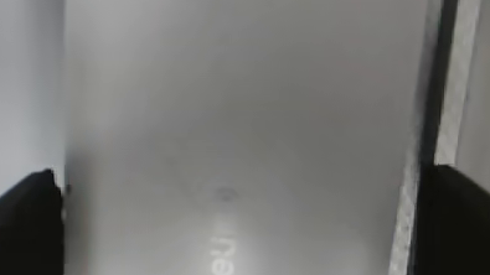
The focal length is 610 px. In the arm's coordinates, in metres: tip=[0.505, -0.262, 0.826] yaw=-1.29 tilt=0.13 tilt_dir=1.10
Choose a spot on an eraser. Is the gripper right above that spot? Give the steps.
Eraser: pixel (240, 130)
Where the gripper would land: (236, 210)
Error right in the image ≈ 0.001 m
Error up in the image ≈ 0.018 m
Image right, in the arm's axes = (cos(yaw), sin(yaw)) = (cos(-1.29), sin(-1.29)) = (0.277, -0.961)
Image up, in the arm's axes = (-sin(yaw), cos(yaw)) = (0.961, 0.277)
Move = error right × image right + error up × image up = 0.001 × (0.277, -0.961) + 0.018 × (0.961, 0.277) = (0.018, 0.004) m
Target = tip + move = (0.505, -0.262) + (0.018, 0.004) = (0.523, -0.258) m
Distance to move = √(0.018² + 0.004²) = 0.018 m
Lined up (within 0.02 m)? 0.018 < 0.02, so yes
